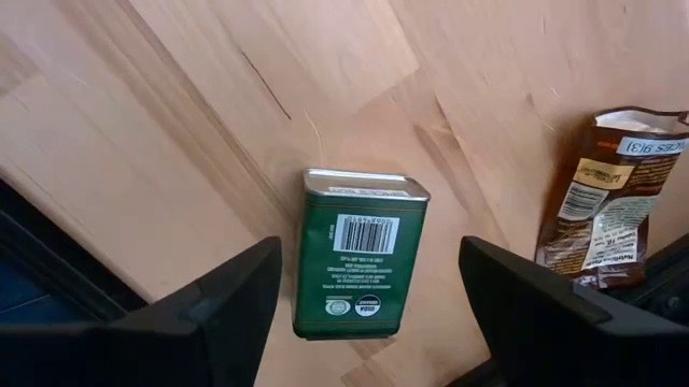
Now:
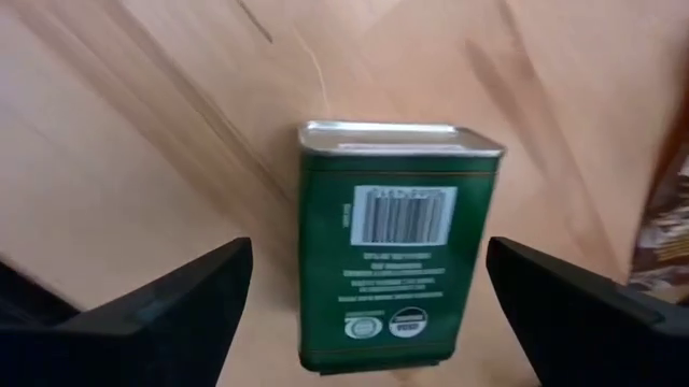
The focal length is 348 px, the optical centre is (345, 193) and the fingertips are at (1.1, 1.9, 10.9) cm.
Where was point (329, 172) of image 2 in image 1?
[322, 205]
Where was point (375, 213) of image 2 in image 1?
[349, 231]
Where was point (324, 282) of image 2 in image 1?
[314, 274]
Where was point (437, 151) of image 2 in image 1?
[389, 195]
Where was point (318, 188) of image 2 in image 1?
[314, 215]
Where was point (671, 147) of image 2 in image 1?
[551, 198]
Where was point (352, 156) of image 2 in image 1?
[337, 196]
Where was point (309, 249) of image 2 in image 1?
[306, 253]
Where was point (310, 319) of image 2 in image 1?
[303, 299]
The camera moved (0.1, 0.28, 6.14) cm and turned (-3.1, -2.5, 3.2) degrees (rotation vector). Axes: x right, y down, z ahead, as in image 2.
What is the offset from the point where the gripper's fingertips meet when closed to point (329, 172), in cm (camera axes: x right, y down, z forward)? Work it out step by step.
In image 1: (322, 205)
Lens distortion: small
Corrected for the turn = (322, 205) rotated by (3.1, 2.5, -3.2) degrees = (337, 187)
Shift in y = 187 - 172 = 15 px
Pixels from centre = 187 - 193 = -6 px
Depth = (focal length * move down - pixels from centre * move ahead) / shift = (348 * 0.28 - (-6) * 6.14) / 15 = (97.44 - (-36.84)) / 15 = 134.28 / 15 = 9.0 cm
Right of the camera = (x - centre x) * depth / focal length = (329 - 345) * 9.0 / 348 = -0.4 cm
Down from the camera = (y - centre y) * depth / focal length = (172 - 193) * 9.0 / 348 = -0.5 cm
From the fingertips = (right, down, depth) - fingertips = (-0.4, -0.5, 9.0) - (1.1, 1.9, 10.9) = (-1.5, -2.4, -1.9) cm
If I closed now, would that point be between the fingertips? no
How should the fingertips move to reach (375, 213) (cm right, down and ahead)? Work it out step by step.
In image 1: (349, 231)
Lens distortion: small
Corrected for the turn = (349, 231) rotated by (3.1, 2.5, -3.2) degrees = (366, 211)
Shift in x = 366 - 375 = -9 px, too small to triangulate
Depth by eye: about 9.8 cm
Right of the camera = (x - centre x) * depth / focal length = (375 - 345) * 9.8 / 348 = 0.8 cm
Down from the camera = (y - centre y) * depth / focal length = (213 - 193) * 9.8 / 348 = 0.6 cm
From the fingertips = (right, down, depth) - fingertips = (0.8, 0.6, 9.8) - (1.1, 1.9, 10.9) = (-0.3, -1.3, -1.1) cm
If I closed now, would that point be between the fingertips? maybe
